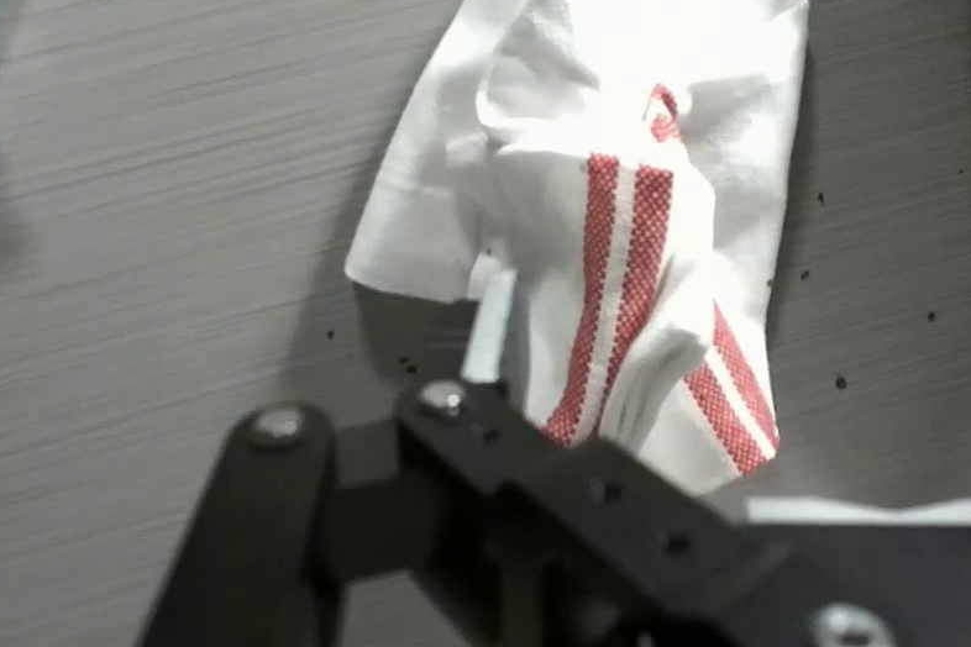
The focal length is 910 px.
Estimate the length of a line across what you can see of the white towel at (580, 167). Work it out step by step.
True span ≈ 13.2 cm
Opposite edges: (418, 84), (774, 267)
Span in pixels = √((774 - 418)² + (267 - 84)²) = 400 px
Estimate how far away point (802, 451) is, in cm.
34.0
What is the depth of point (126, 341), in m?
0.302
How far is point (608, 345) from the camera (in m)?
0.230
